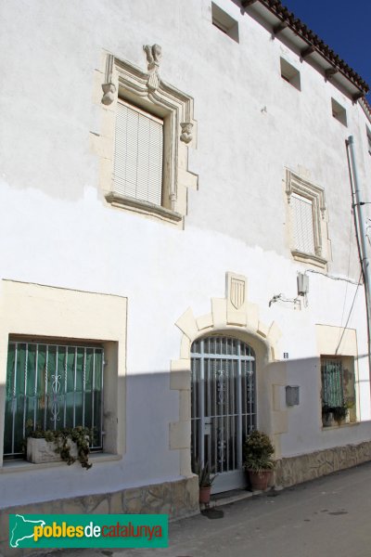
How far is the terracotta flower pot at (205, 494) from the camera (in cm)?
709.4
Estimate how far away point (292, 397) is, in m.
8.703
